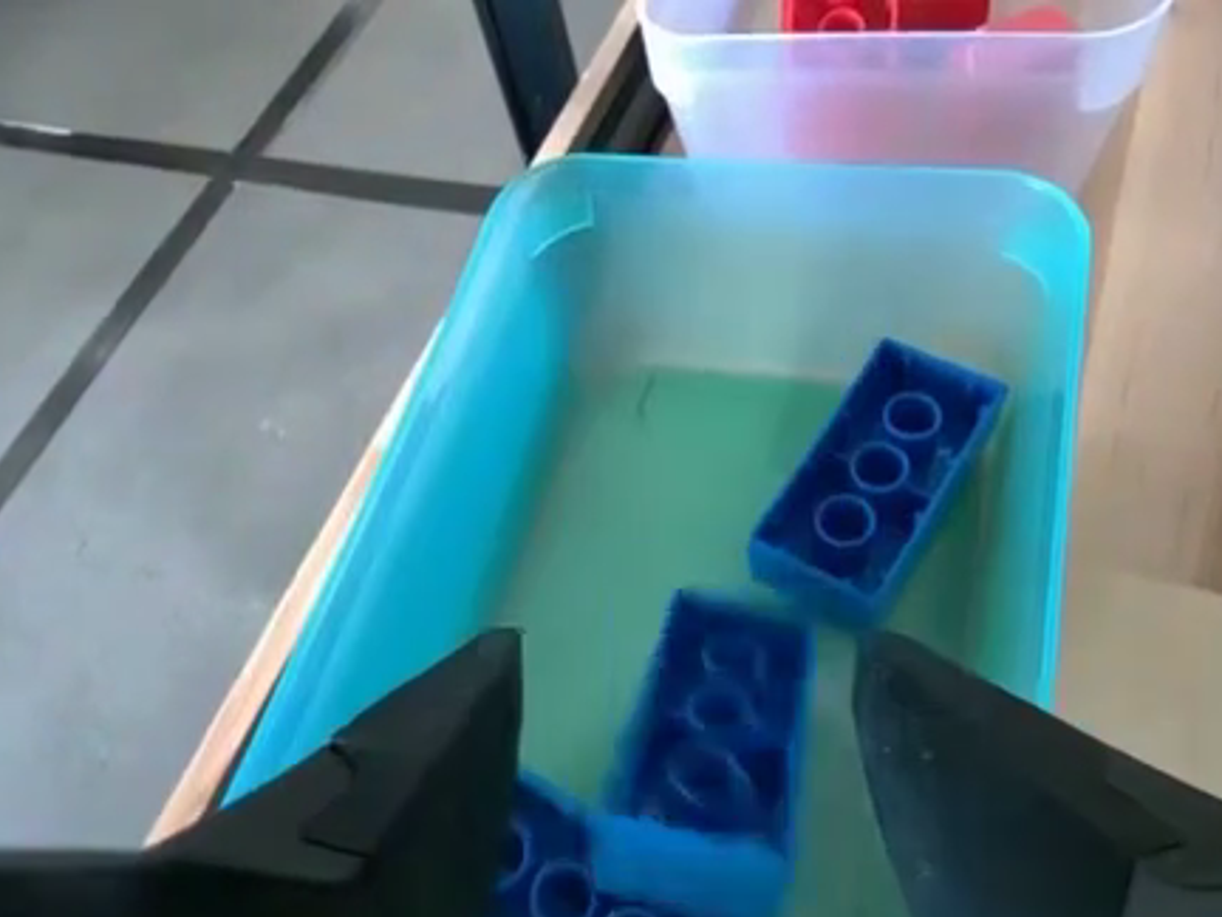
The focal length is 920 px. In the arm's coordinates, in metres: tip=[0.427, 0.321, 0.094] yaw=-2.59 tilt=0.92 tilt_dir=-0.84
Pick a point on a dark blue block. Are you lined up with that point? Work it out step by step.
Dark blue block: at (691, 830)
Where the gripper would land if it went straight down: (766, 820)
Offset right in the image ≈ -0.014 m
Offset up in the image ≈ -0.002 m
Image right, in the arm's axes = (cos(yaw), sin(yaw)) = (cos(-2.59), sin(-2.59)) = (-0.852, -0.524)
Image up, in the arm's axes = (-sin(yaw), cos(yaw)) = (0.524, -0.852)
Move = offset right × image right + offset up × image up = -0.014 × (-0.852, -0.524) + (-0.002) × (0.524, -0.852) = (0.011, 0.009) m
New position = tip + move = (0.427, 0.321) + (0.011, 0.009) = (0.438, 0.330) m
Distance to move = √(0.011² + 0.009²) = 0.014 m
Lined up (within 0.02 m)? 0.014 < 0.02, so yes
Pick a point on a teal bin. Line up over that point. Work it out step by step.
Teal bin: at (685, 287)
Where the gripper would land if it went straight down: (766, 820)
Offset right in the image ≈ -0.010 m
Offset up in the image ≈ 0.139 m
Image right, in the arm's axes = (cos(yaw), sin(yaw)) = (cos(-2.59), sin(-2.59)) = (-0.852, -0.524)
Image up, in the arm's axes = (-sin(yaw), cos(yaw)) = (0.524, -0.852)
Move = offset right × image right + offset up × image up = -0.010 × (-0.852, -0.524) + 0.139 × (0.524, -0.852) = (0.081, -0.113) m
New position = tip + move = (0.427, 0.321) + (0.081, -0.113) = (0.508, 0.208) m
Distance to move = √(0.081² + (-0.113)²) = 0.139 m
Lined up before the move (within 0.02 m)? 0.139 ≥ 0.02, so no
